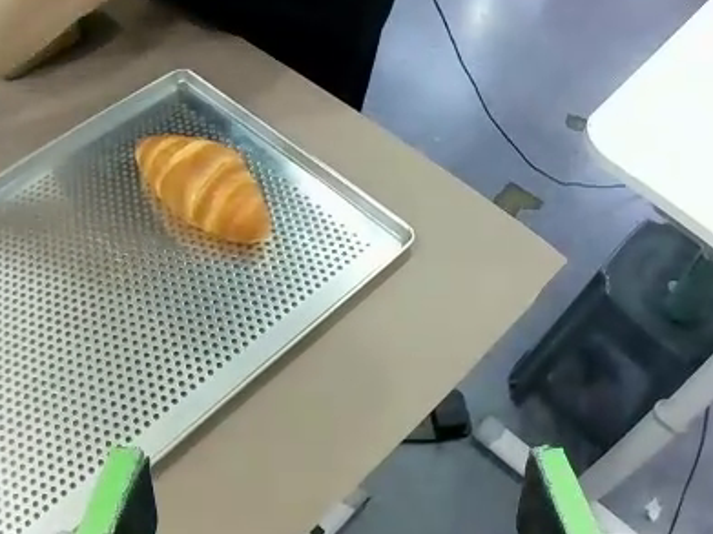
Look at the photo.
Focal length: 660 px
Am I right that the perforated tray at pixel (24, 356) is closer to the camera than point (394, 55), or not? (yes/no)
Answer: yes
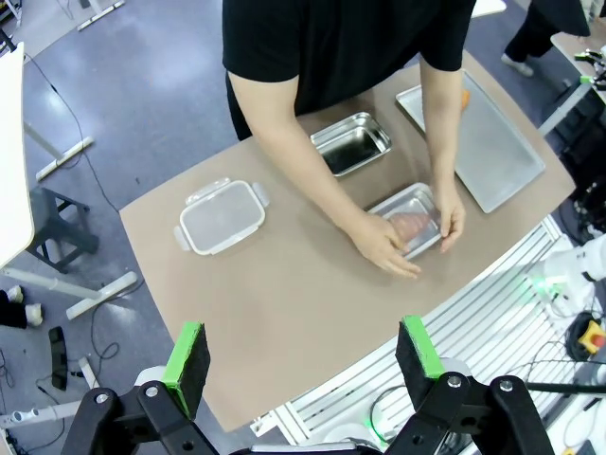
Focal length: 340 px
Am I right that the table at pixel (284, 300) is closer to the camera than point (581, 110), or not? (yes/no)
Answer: yes
